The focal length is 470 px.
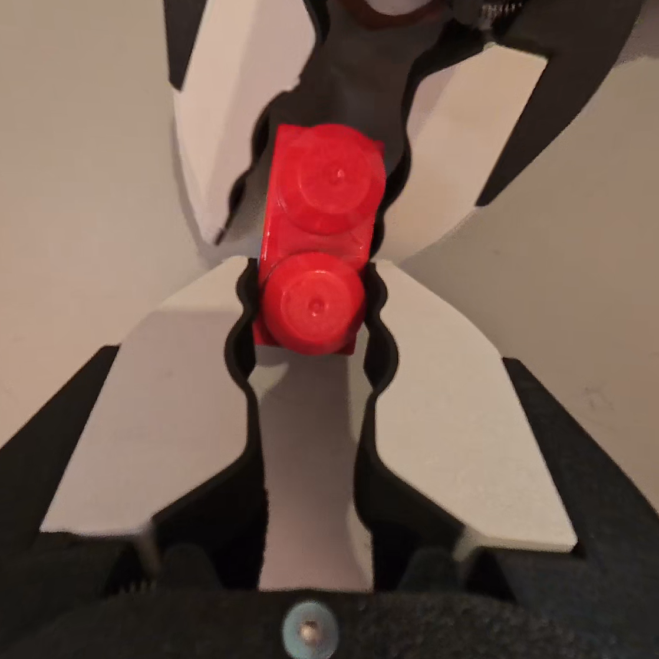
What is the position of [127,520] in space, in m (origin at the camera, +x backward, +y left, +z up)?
(-0.064, 0.027, -0.025)

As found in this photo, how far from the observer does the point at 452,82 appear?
4.38 inches

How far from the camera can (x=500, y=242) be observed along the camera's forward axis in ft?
0.670

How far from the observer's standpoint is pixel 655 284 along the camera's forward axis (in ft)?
0.718

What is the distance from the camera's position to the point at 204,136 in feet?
0.419

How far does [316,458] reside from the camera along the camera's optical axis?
0.207m

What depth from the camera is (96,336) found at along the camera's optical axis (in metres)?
0.184

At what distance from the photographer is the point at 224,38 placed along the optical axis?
10.9cm

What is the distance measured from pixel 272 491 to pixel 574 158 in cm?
19.2

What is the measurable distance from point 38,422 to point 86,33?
15.8 cm

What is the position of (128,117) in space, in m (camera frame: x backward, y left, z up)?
(-0.173, 0.076, 0.080)

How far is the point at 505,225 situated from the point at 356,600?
0.182m

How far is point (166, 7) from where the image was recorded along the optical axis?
10.4 centimetres

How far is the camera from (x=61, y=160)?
17.2cm

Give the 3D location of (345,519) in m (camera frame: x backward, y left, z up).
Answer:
(-0.214, -0.007, -0.083)

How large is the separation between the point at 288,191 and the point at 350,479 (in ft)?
0.456
